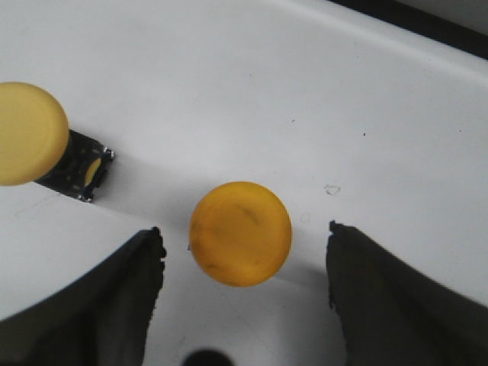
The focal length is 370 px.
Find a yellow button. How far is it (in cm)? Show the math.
Pixel: (34, 130)
Edges: (34, 86), (34, 179)
Apparent span = 179 - 86 = 93 px
True span: about 3.4 cm
Distance = focal length * true span / apparent span = 370 * 3.4 / 93 = 13.5 cm
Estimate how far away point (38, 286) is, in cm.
19.3
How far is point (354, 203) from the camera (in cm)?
21.9
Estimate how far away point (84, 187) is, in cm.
17.0
